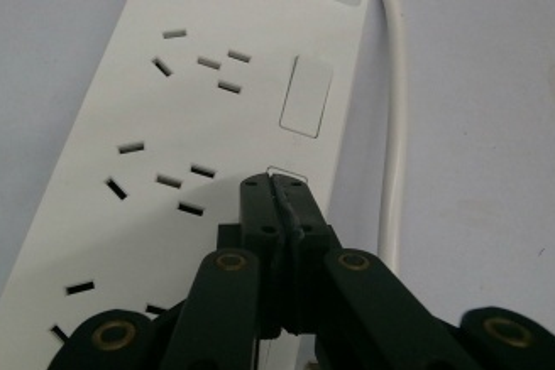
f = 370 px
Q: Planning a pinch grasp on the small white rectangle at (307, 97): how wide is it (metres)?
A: The breadth of the small white rectangle at (307, 97) is about 0.014 metres.
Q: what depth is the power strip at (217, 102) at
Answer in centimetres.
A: In camera coordinates, the power strip at (217, 102) has a depth of 12.2 centimetres.
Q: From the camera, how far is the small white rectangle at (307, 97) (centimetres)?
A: The camera sees the small white rectangle at (307, 97) at a depth of 12.8 centimetres.
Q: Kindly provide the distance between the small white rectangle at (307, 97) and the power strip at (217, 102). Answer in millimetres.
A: As the crow flies, the small white rectangle at (307, 97) to the power strip at (217, 102) is 31 millimetres.
